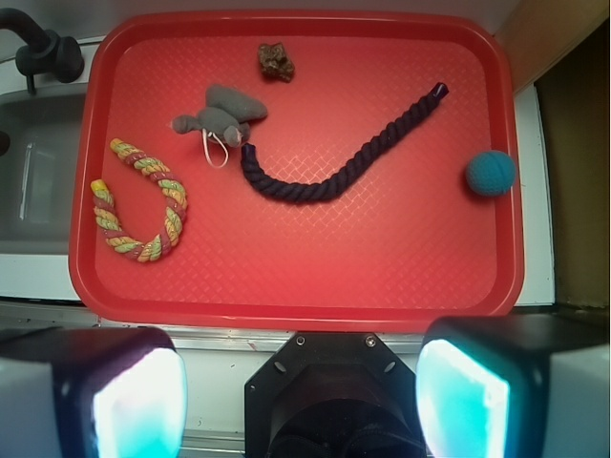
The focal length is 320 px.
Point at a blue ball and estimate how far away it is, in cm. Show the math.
Pixel: (490, 174)
Endpoints: (466, 173), (516, 173)
Apparent size = 516 − 466 = 50 px
Actual size ≈ 4.0 cm
Distance = focal length × actual size ÷ apparent size = 320 × 4.0 ÷ 50 = 25.6 cm
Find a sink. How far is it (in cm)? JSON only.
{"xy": [33, 191], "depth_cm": 29.7}
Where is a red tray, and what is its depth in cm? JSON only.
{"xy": [295, 285], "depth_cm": 28.1}
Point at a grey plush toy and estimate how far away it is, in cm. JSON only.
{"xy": [222, 113], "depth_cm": 26.4}
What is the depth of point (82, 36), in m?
0.312
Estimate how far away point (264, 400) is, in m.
0.259
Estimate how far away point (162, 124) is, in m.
0.297
